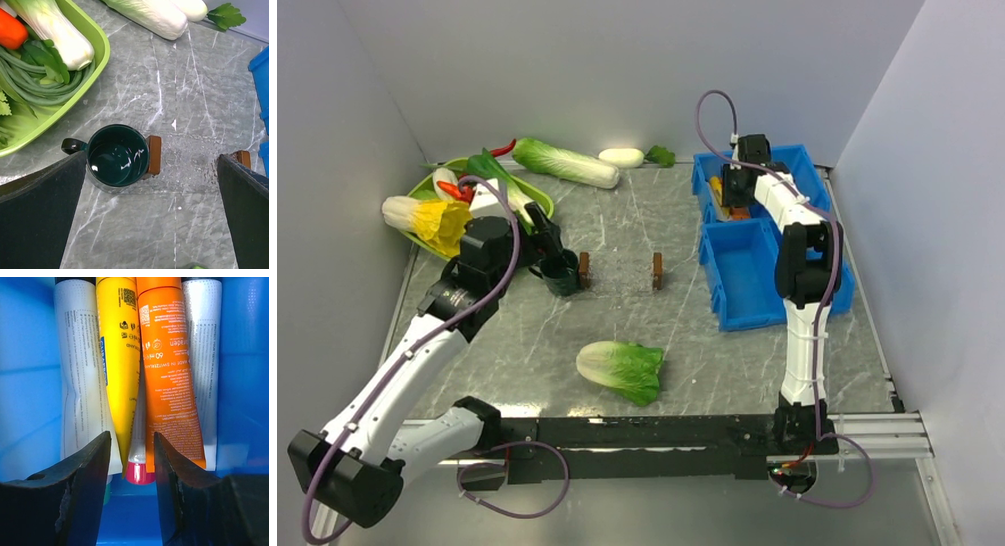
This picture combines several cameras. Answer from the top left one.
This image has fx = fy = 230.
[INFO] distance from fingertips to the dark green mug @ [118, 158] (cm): 25.6
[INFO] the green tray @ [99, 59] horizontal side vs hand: left
